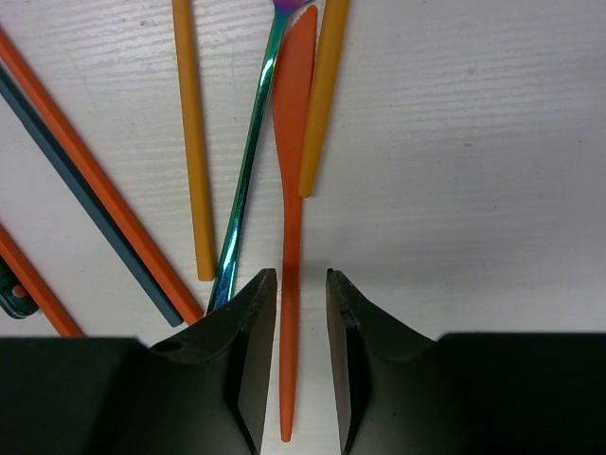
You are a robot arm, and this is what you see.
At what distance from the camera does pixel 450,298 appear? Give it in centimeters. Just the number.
15.8
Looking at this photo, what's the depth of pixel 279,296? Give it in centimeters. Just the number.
16.3
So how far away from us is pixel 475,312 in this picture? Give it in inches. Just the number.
6.3
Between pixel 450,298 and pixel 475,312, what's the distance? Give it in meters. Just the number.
0.013
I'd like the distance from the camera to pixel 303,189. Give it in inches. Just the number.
5.7
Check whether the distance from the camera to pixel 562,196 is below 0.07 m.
no
